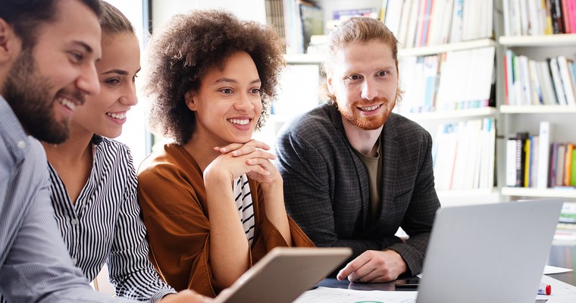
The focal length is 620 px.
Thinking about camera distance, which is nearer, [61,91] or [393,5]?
[61,91]

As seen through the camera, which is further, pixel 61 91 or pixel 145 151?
pixel 145 151

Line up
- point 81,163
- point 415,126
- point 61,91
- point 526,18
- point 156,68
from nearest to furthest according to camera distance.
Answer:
1. point 61,91
2. point 81,163
3. point 156,68
4. point 415,126
5. point 526,18

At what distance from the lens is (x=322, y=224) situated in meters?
1.78

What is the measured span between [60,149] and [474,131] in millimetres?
2309

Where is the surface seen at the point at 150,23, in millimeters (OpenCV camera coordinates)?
(-767, -717, 3453)

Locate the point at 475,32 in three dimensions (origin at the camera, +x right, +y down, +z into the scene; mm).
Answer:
(936, -592, 3090)

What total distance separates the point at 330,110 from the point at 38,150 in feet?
3.69

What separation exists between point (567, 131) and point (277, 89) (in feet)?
6.28

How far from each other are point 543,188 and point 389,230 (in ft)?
4.46

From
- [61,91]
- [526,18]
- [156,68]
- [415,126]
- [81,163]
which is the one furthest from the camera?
[526,18]

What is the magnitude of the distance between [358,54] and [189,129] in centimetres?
65

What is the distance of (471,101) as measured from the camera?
3.08 metres

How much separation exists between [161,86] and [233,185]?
32 centimetres

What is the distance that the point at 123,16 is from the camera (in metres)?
1.34

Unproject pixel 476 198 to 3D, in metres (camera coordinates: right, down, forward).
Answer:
(1.00, 0.25, 3.29)

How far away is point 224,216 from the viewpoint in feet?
4.69

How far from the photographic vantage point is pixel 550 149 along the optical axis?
3047 mm

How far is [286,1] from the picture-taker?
338 cm

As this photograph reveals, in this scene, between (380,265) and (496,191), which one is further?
(496,191)

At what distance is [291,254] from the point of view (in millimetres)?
722

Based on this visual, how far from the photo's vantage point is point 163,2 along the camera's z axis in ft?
11.2

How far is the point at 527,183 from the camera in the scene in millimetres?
3029
